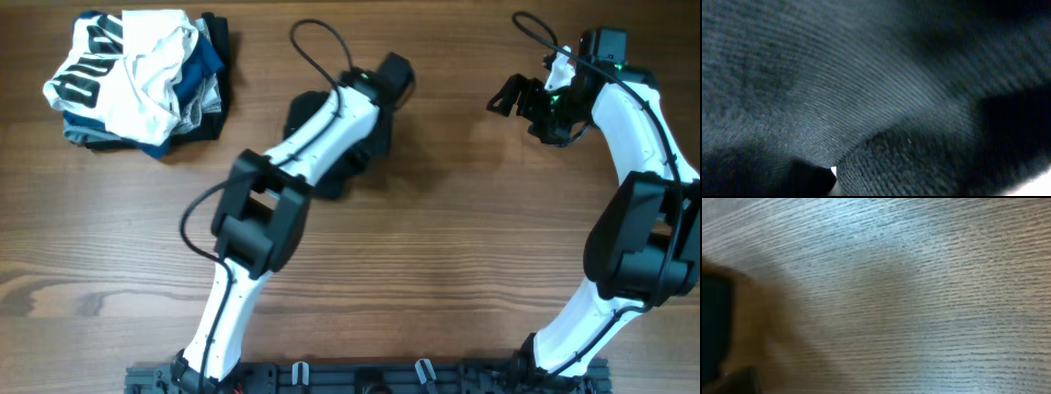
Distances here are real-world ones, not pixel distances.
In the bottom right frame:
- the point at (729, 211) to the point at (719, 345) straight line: 10.5 cm
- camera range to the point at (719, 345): 29.7 cm
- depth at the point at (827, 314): 23.6 cm
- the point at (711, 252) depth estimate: 29.1 cm
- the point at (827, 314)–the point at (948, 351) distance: 8.6 cm
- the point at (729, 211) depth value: 26.4 cm
